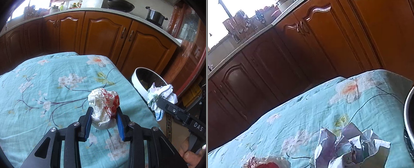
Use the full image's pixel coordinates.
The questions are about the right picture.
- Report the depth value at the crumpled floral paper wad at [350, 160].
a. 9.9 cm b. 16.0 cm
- a
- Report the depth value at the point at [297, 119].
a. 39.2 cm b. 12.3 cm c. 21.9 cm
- a
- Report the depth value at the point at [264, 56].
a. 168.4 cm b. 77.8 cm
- a
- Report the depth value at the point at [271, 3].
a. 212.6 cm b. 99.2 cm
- a
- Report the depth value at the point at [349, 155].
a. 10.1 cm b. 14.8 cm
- a
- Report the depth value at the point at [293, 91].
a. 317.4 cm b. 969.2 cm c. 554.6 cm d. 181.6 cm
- d
